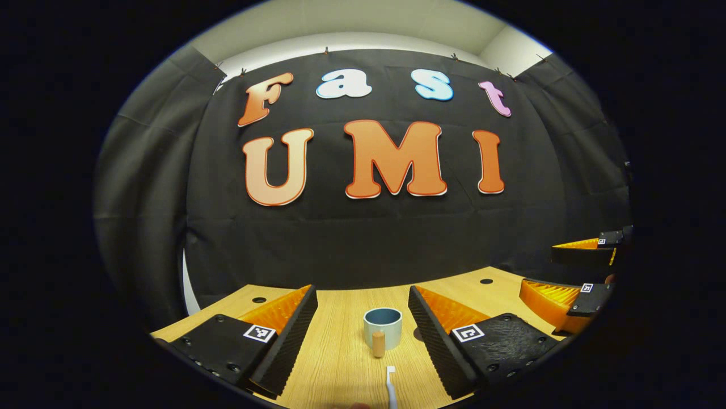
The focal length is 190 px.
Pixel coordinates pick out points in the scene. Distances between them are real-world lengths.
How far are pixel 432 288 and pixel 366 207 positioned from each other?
0.413 meters

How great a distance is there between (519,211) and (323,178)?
90.9cm

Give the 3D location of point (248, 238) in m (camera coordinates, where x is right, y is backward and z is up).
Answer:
(-0.468, -0.626, -0.133)

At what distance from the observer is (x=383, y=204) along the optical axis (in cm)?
64.6

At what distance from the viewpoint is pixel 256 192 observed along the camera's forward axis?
61.5 cm

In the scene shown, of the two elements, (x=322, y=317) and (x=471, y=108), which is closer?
(x=322, y=317)

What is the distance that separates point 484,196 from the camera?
0.626 metres

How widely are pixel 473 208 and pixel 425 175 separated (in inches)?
9.78

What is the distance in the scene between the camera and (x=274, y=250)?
2.089 feet

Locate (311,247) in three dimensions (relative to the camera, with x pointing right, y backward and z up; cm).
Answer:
(-19.4, -64.3, -16.2)

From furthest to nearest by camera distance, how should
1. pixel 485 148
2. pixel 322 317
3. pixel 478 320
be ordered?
pixel 485 148 > pixel 322 317 > pixel 478 320

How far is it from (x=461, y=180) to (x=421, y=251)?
13.88 inches

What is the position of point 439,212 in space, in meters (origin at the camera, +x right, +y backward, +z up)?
(0.293, -0.651, -0.014)

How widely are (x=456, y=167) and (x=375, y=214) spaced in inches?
14.99

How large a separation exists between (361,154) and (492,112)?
72.1 centimetres

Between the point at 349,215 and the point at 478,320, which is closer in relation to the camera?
the point at 478,320

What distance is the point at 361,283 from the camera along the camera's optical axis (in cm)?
65.4

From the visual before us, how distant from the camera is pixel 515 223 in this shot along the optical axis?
2.105 ft

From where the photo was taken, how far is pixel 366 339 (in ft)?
0.973

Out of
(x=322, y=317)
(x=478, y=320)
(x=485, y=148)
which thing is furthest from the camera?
(x=485, y=148)

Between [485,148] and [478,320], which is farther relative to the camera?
[485,148]

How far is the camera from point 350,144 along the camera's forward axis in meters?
0.623

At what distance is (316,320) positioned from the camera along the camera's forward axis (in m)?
0.397
